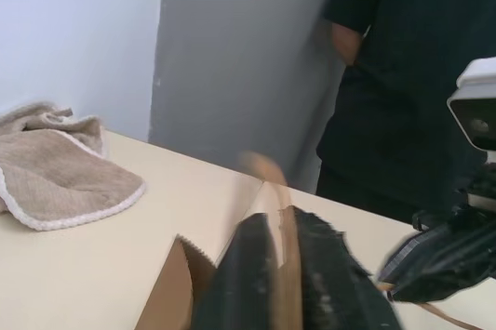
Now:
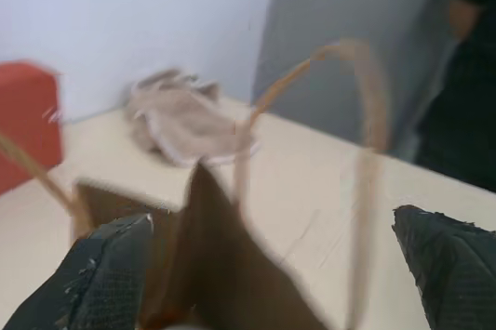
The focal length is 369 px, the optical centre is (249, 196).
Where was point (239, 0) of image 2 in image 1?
[118, 24]
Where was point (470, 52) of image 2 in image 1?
[358, 76]
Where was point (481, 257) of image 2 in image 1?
on the gripper
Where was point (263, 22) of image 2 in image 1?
[150, 47]
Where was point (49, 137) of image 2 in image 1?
out of view
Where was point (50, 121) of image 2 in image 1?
out of view
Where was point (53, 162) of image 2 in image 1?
out of view
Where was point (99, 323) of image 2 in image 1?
on the gripper
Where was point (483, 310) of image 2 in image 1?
on the gripper
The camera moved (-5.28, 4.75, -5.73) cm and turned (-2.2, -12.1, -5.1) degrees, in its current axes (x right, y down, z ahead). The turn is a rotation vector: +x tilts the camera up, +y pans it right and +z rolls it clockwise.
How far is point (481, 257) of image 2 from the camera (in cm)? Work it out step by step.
Match in image 1: it moves with the camera, so can't triangulate
Estimated depth ≈ 6.9 cm
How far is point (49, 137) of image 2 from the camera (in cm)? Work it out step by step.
Match in image 1: out of view, so can't triangulate
Estimated depth ≈ 45.7 cm
